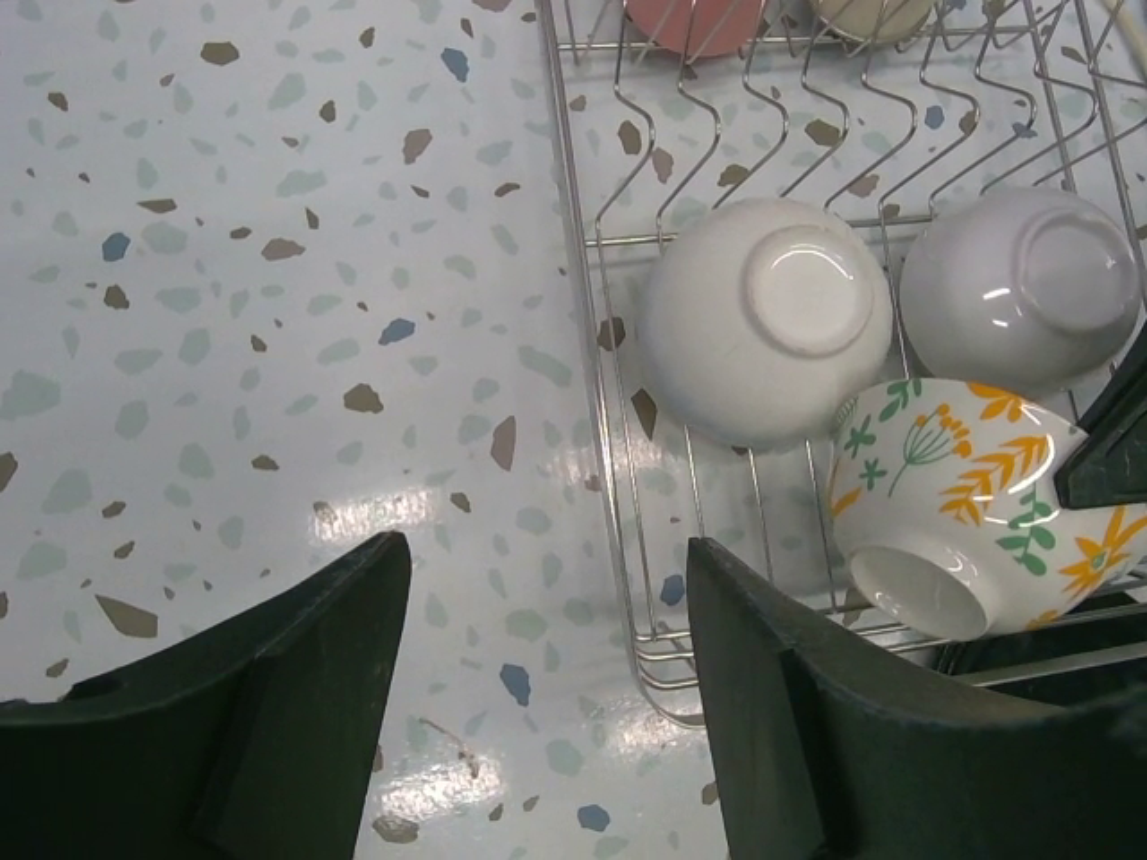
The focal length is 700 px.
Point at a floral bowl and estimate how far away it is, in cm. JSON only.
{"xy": [954, 533], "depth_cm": 24.0}
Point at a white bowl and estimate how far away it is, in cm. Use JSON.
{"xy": [766, 309], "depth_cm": 28.0}
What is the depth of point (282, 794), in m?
0.09
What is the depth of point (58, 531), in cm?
32.5
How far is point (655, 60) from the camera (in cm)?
39.4
